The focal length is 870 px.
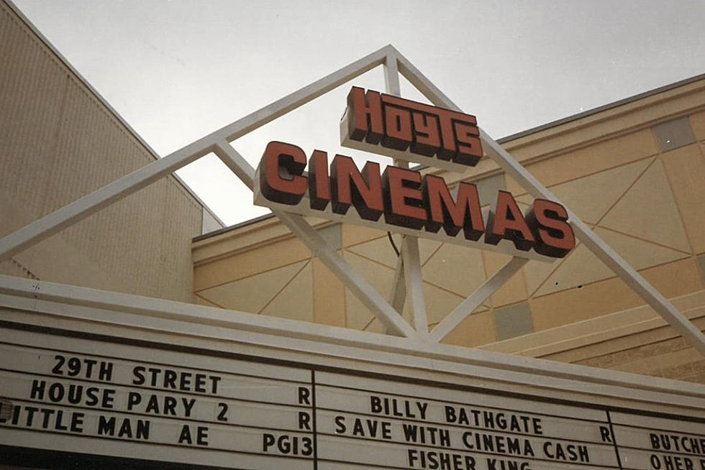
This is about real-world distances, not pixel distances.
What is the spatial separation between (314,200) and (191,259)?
6.45m

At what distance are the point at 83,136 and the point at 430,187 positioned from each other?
17.5 ft

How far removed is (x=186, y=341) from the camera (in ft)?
18.4

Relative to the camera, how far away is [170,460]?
5.11 meters

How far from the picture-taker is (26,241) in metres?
5.73

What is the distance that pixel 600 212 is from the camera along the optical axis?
10969 millimetres

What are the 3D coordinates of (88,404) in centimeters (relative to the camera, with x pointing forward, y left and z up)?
(510, 155, -100)

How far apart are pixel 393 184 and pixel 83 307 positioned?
9.48 ft

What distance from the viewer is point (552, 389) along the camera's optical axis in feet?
21.8

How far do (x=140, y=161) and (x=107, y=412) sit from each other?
23.7ft

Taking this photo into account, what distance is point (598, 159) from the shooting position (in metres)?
11.2

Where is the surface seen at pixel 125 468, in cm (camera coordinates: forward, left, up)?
(496, 130, -134)

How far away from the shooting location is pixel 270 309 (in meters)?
12.2

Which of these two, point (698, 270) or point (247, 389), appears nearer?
point (247, 389)

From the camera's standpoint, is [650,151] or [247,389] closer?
[247,389]

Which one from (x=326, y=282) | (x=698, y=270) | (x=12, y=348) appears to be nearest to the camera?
(x=12, y=348)

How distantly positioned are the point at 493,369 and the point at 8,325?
3.45m

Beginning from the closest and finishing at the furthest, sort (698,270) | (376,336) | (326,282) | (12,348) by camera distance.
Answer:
(12,348) < (376,336) < (698,270) < (326,282)

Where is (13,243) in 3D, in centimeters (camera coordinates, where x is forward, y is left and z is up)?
(566, 221, -6)

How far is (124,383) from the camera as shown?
17.3ft

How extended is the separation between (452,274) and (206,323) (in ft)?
20.4

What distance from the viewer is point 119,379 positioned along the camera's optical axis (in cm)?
529

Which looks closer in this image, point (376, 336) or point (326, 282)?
point (376, 336)
